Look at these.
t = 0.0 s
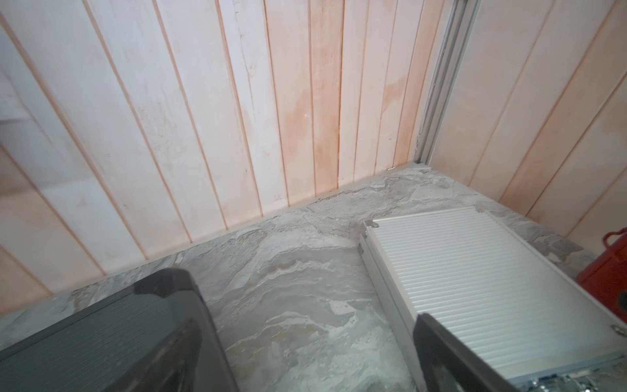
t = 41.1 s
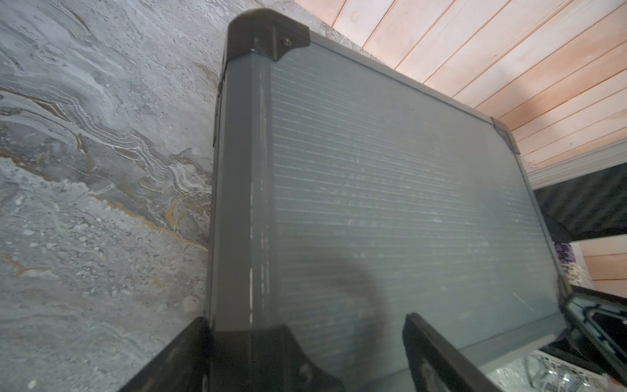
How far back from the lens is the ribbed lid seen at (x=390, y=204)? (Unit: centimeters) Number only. 12.4
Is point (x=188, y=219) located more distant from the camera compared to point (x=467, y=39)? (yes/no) No
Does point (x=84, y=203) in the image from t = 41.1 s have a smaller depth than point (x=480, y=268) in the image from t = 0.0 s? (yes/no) Yes
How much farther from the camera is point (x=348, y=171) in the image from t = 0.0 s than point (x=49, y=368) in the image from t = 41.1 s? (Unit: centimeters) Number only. 42.0
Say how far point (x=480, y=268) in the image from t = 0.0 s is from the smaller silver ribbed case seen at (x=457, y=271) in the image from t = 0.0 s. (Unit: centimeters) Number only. 3.0
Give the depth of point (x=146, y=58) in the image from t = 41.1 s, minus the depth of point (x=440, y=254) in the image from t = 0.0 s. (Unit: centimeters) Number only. -9.4
